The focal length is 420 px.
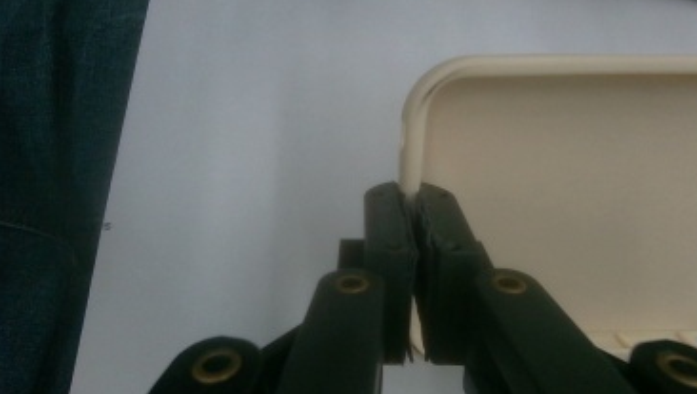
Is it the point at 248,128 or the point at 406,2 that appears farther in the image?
the point at 406,2

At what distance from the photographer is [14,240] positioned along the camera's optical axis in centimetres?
21.1

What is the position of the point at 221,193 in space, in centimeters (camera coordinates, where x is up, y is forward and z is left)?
(0.2, 17.8, 5.3)

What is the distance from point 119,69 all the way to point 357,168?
0.487 feet

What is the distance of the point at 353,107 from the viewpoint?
7.82 inches

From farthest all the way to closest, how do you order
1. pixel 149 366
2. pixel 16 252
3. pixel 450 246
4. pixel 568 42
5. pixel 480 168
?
pixel 568 42, pixel 16 252, pixel 149 366, pixel 480 168, pixel 450 246

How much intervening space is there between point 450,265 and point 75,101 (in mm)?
236

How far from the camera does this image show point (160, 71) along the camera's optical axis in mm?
190

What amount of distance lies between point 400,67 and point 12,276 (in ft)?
0.708

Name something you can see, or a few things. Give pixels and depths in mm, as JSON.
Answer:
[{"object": "tray", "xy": [583, 197], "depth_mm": 122}]

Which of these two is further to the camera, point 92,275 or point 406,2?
point 406,2

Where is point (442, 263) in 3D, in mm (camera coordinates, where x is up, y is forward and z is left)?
(-12, 73, -17)

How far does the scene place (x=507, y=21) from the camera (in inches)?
9.05

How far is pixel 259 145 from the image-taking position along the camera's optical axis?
0.187 m

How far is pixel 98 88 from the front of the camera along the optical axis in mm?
230

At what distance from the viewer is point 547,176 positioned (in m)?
0.123

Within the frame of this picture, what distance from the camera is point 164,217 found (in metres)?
0.172

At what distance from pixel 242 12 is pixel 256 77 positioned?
0.038m
